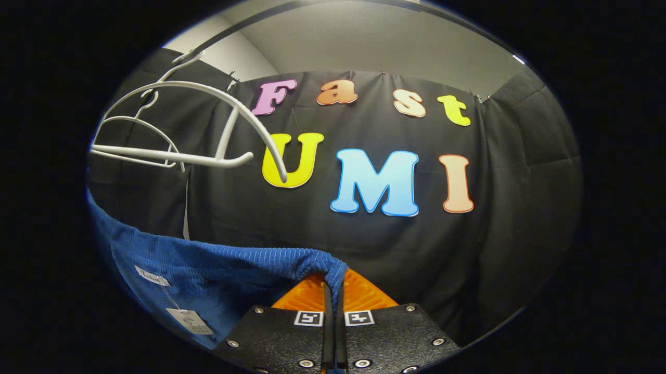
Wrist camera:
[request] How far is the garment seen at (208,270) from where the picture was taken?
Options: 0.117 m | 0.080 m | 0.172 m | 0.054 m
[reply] 0.117 m
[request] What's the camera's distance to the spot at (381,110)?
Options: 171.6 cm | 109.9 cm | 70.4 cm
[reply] 70.4 cm
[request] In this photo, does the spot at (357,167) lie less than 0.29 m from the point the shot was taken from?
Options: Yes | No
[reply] No
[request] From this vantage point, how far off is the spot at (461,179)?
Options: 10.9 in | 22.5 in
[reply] 22.5 in
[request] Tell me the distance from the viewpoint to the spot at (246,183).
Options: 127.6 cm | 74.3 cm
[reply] 74.3 cm
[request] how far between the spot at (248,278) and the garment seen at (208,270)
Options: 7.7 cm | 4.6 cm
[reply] 4.6 cm
